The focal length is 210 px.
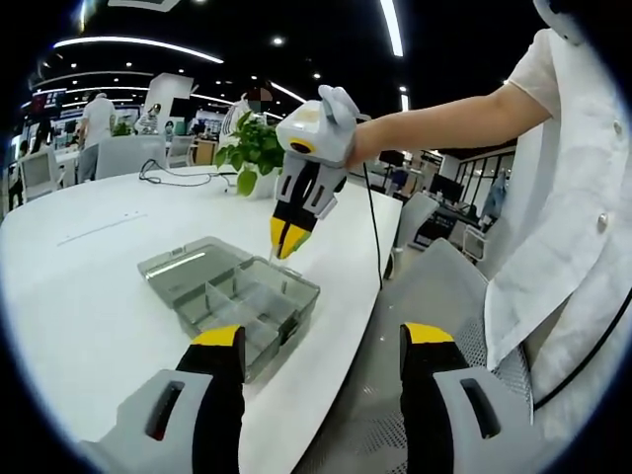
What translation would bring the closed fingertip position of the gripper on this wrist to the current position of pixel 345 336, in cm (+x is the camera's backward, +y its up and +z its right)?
(-15.3, -8.3, 3.2)

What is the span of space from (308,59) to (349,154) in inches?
181.20

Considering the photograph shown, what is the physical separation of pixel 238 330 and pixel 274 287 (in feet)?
0.709

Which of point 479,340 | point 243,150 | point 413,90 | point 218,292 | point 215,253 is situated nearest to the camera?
point 479,340

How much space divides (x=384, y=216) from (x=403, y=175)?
15.980 ft

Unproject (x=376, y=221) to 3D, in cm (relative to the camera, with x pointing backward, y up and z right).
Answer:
(-86.0, 6.1, 24.1)

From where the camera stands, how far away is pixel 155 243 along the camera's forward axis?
0.327 meters

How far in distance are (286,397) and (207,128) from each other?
5792 mm

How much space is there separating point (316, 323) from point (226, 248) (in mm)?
200

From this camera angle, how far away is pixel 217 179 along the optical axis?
0.894 metres

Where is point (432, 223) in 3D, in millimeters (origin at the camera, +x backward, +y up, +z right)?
(-2722, 181, 1634)

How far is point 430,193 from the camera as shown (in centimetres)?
302.7

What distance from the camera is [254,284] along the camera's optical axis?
29.7cm

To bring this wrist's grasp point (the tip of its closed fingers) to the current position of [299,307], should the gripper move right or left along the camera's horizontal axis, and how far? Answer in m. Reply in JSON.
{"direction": "left", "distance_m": 0.027}

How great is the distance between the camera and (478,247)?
1.947m

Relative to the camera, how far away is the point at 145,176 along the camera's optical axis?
2.290 ft

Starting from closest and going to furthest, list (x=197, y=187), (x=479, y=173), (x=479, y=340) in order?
(x=479, y=340) → (x=197, y=187) → (x=479, y=173)

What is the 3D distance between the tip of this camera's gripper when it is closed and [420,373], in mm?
63

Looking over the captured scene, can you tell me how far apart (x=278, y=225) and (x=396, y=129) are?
19.4 centimetres

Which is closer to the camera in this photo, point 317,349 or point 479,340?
point 479,340

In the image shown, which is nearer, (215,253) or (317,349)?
(317,349)

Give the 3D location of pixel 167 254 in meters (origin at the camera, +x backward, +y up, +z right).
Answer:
(-0.270, -0.029, -0.246)

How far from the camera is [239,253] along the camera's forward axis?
33.1 cm

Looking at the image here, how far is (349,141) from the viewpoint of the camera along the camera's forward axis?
0.199m

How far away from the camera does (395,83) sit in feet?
10.679

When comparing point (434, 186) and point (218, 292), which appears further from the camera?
point (434, 186)

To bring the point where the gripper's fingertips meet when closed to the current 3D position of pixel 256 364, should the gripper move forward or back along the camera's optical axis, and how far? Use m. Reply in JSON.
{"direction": "forward", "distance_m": 0.047}
